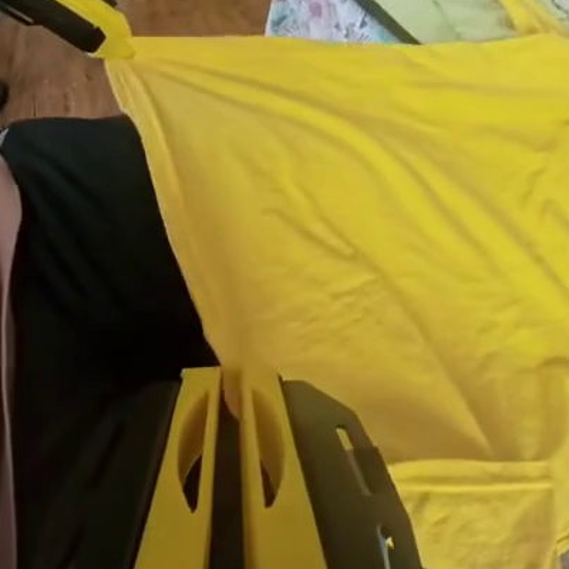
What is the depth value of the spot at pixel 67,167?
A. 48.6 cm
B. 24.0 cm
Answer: B
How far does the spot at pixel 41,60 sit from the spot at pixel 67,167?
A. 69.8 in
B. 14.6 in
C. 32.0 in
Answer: A
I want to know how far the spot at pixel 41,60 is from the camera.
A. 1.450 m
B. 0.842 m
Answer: A
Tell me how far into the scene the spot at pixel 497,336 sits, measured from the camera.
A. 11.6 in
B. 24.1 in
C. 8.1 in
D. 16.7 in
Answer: A
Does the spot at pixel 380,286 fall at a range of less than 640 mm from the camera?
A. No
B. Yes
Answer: B
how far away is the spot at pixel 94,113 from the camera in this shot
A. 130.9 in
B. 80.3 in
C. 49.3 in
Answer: C
